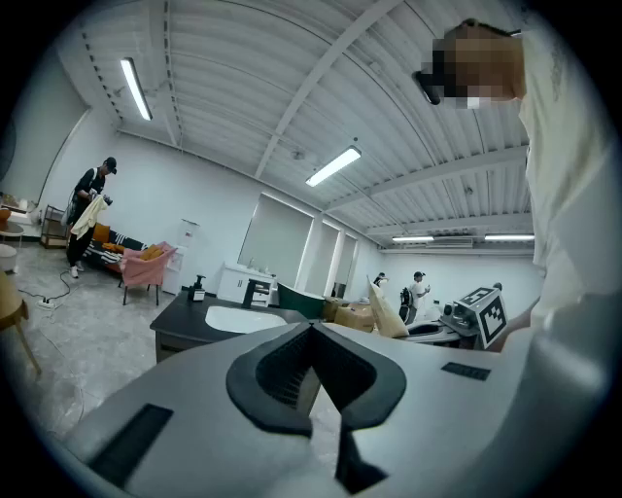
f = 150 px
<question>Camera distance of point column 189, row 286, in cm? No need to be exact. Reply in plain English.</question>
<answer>Measured from the camera, point column 189, row 286 is 236 centimetres away.</answer>
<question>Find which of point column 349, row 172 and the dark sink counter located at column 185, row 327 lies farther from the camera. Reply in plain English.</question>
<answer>Looking at point column 349, row 172 and the dark sink counter located at column 185, row 327, the one further back is point column 349, row 172.</answer>
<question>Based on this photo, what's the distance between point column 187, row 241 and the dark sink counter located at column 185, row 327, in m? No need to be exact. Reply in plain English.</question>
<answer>The segment joining point column 187, row 241 and the dark sink counter located at column 185, row 327 has a length of 2.54 metres.</answer>
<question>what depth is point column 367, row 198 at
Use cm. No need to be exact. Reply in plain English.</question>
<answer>Point column 367, row 198 sits 266 centimetres from the camera.</answer>
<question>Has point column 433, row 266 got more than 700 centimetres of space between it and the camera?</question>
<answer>no</answer>
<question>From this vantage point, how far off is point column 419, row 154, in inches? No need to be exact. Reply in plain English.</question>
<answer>From the viewpoint of this photo, point column 419, row 154 is 59 inches away.</answer>
